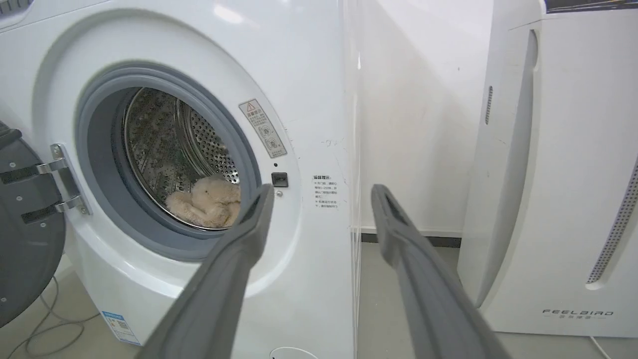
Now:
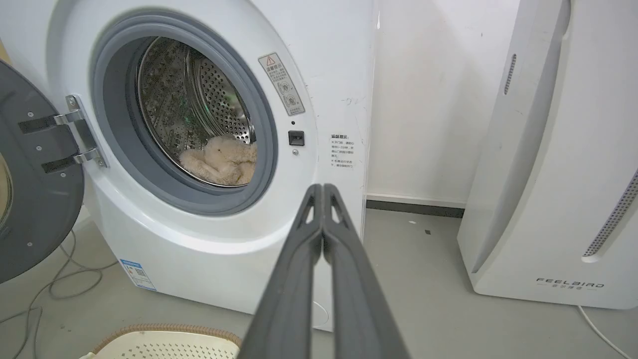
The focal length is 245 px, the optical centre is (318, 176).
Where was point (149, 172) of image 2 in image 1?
[133, 218]
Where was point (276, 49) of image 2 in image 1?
[256, 95]
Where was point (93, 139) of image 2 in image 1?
[77, 186]
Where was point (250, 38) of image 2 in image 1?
[230, 86]
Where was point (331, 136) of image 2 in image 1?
[313, 177]
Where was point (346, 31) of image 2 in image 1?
[320, 77]
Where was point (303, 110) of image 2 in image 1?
[284, 153]
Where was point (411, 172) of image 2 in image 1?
[404, 203]
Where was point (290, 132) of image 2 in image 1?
[273, 174]
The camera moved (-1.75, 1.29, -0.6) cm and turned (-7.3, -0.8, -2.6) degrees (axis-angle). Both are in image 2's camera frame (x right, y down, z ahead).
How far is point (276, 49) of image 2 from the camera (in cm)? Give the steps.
Same point in image 1: (256, 95)
Lens distortion: small
Without the rotation = (256, 95) rotated by (7.3, 0.8, 2.6) degrees = (261, 56)
Parallax in x = 261 - 276 = -15 px
Pixels from centre = 261 - 318 = -57 px
Depth = (focal length * move right - pixels from centre * move ahead) / parallax = (245 * (-1.75) - (-57) * (-0.6)) / (-15) = (-428.75 - 34.2) / (-15) = -462.95 / (-15) = 30.9 cm
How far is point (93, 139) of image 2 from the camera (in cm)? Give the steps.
Same point in image 1: (77, 186)
Lens distortion: too large to triangulate
Depth ≈ 45.6 cm
